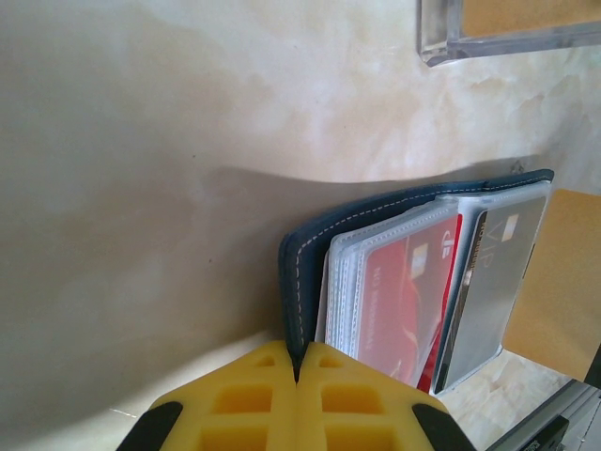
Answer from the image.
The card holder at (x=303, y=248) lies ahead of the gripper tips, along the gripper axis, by 0.9 cm.
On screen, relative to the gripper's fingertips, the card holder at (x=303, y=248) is higher.
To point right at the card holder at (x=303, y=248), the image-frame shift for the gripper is up.
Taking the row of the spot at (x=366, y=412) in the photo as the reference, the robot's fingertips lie above it.
